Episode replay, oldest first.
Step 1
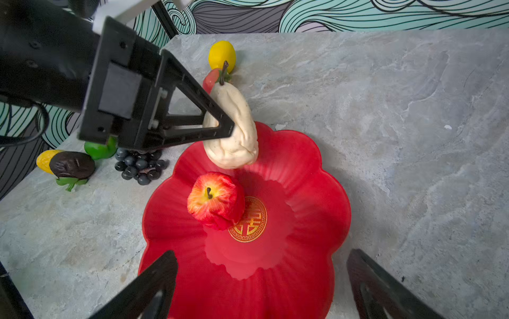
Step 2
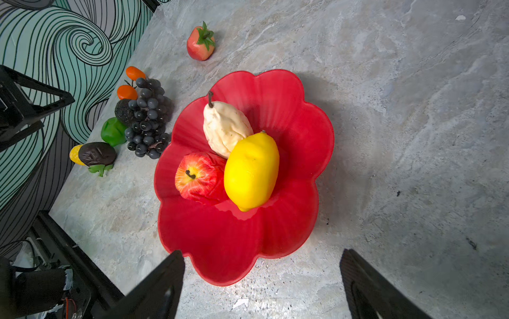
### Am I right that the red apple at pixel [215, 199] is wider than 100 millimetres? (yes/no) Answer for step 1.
No

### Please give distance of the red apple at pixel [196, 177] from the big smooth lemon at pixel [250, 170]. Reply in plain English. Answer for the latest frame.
Going straight from the red apple at pixel [196, 177] to the big smooth lemon at pixel [250, 170] covers 71 millimetres.

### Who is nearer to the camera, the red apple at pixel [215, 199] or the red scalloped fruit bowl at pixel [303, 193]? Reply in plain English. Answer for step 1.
From the camera's viewpoint, the closer of the red apple at pixel [215, 199] and the red scalloped fruit bowl at pixel [303, 193] is the red apple.

